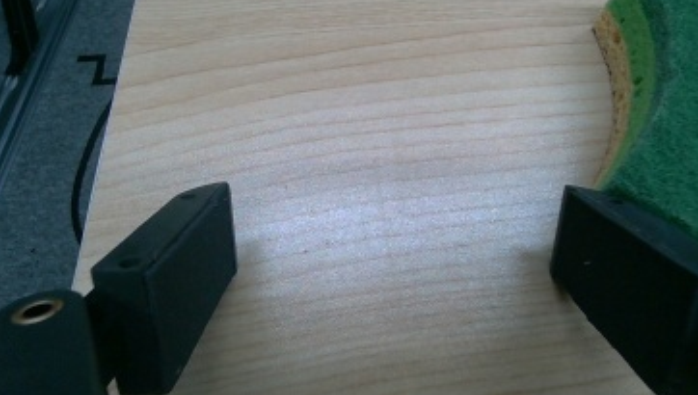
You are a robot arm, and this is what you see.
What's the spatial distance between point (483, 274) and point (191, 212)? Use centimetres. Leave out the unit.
6.9
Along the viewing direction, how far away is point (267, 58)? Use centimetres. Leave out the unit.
13.5
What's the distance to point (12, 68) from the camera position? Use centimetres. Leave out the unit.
95.5
